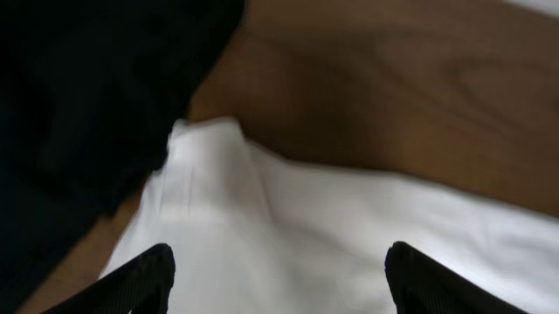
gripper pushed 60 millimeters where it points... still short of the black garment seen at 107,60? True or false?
true
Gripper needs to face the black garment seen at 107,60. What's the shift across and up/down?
left 122 millimeters; up 46 millimeters
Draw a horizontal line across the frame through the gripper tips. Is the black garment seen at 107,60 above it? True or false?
true
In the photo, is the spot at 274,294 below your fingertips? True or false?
true
